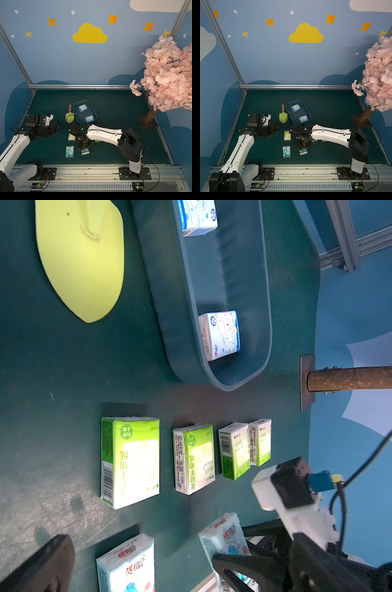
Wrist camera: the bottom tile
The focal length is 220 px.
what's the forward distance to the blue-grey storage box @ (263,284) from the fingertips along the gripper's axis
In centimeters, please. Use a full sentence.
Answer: The gripper's remaining advance to be level with the blue-grey storage box @ (263,284) is 25.6 centimeters.
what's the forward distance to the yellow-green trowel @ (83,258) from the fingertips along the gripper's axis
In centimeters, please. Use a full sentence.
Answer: The gripper's remaining advance to be level with the yellow-green trowel @ (83,258) is 14.9 centimeters.
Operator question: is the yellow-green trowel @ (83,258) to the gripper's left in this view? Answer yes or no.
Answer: Yes
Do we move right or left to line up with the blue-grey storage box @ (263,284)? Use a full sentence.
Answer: The lateral correction needed for the blue-grey storage box @ (263,284) is to the right.
